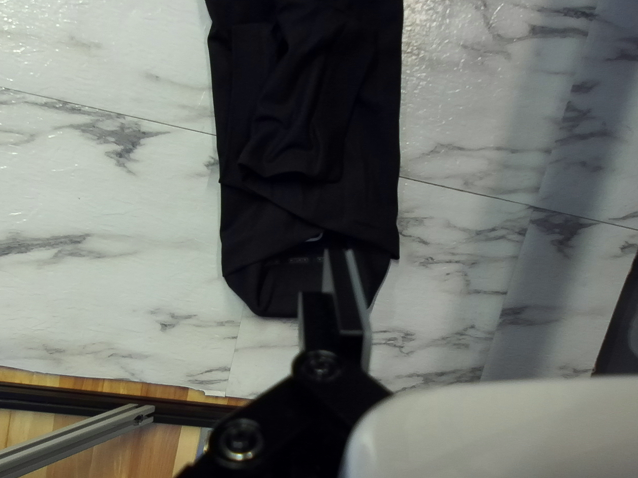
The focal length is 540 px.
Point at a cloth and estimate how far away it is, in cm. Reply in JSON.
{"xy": [304, 37], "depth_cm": 48.0}
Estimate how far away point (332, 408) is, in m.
0.096
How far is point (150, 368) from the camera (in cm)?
57.5
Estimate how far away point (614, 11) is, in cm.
57.6
